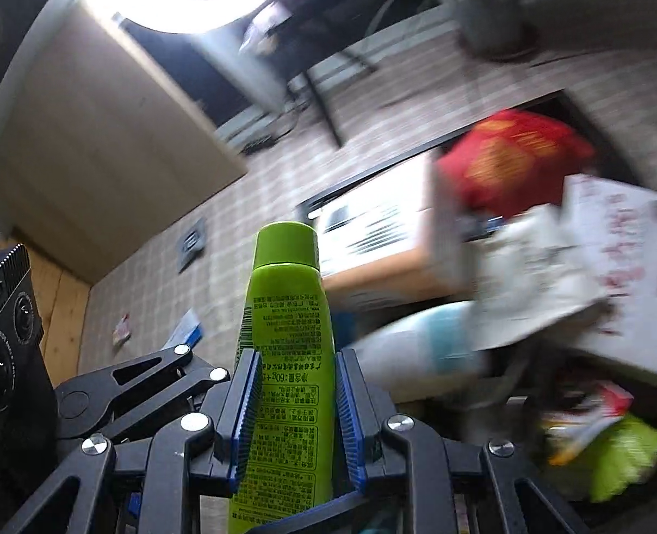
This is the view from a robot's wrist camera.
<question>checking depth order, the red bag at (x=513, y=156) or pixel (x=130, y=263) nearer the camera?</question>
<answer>the red bag at (x=513, y=156)</answer>
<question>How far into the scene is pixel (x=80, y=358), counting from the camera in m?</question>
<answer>0.614 metres</answer>
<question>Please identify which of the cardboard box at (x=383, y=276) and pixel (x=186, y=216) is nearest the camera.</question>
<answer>the cardboard box at (x=383, y=276)</answer>
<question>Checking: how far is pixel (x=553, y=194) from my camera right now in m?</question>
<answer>0.202 metres</answer>
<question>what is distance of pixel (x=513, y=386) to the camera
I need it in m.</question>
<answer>0.175 metres</answer>
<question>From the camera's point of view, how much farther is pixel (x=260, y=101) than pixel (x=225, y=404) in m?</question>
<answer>0.448 metres</answer>
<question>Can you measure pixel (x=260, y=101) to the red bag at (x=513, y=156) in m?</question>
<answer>0.463 metres</answer>
